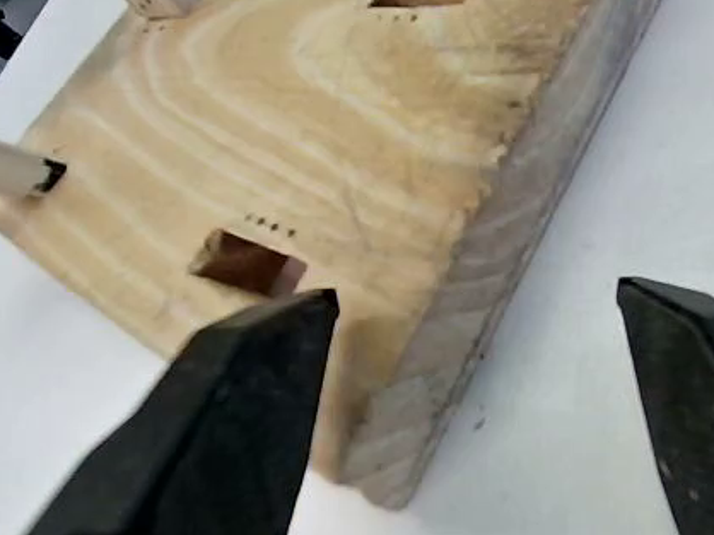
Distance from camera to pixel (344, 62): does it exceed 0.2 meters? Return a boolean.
false

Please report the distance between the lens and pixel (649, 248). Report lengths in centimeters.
approximately 11.1 centimeters

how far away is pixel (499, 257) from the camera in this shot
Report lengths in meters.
approximately 0.116 meters

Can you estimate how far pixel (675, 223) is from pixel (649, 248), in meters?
approximately 0.008 meters

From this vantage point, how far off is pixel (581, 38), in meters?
approximately 0.116 meters

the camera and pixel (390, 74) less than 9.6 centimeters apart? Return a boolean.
false

